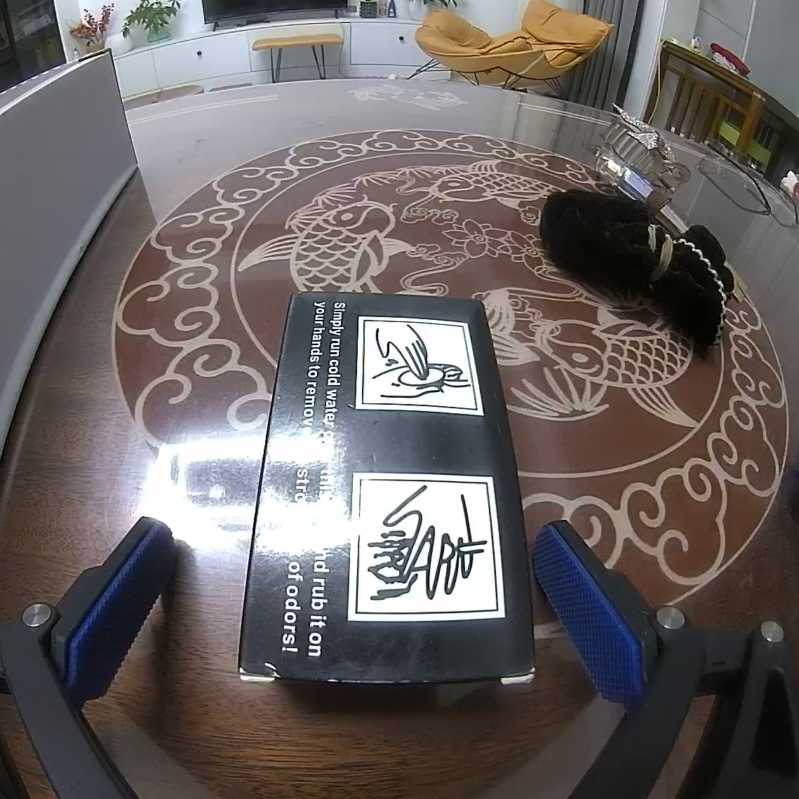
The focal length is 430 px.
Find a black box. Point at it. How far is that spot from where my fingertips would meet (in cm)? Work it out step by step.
Where the fingertips would meet: pixel (350, 509), depth ≈ 13.1 cm
Black box: pixel (390, 567), depth ≈ 8.4 cm
Ahead = object depth - fingertip depth = 8.4 - 13.1 = -4.7 cm
Right of the fingertips ≈ 0.8 cm
Down from the fingertips ≈ 0.0 cm
Total distance = sqrt(ahead^2 + right^2 + down^2) = sqrt((-4.7)^2 + 0.8^2 + 0.0^2) = 4.8 cm
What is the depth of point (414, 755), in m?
0.083
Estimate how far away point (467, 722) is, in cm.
8.8
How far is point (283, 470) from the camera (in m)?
0.098
